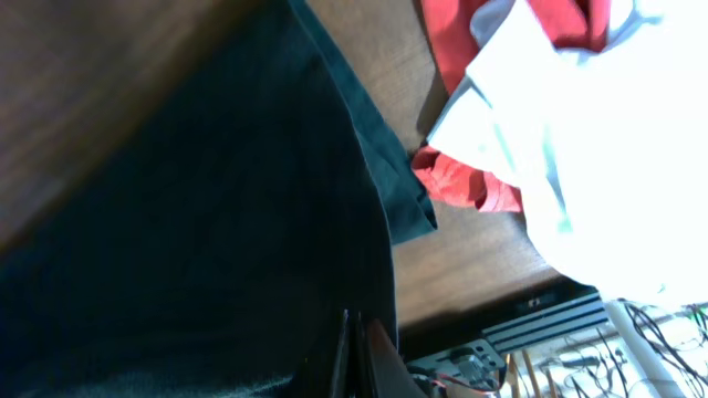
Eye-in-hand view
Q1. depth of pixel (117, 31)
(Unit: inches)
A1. Its depth is about 6.9 inches.

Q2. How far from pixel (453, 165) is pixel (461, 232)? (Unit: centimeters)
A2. It's about 7.3 centimeters.

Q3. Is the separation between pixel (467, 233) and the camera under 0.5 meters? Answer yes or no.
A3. yes

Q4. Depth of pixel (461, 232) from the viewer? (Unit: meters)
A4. The depth is 0.271 meters.

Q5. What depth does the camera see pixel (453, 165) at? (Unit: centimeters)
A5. I'd say 21.9 centimeters.

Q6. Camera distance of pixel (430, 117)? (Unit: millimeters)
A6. Estimated at 209 millimeters.

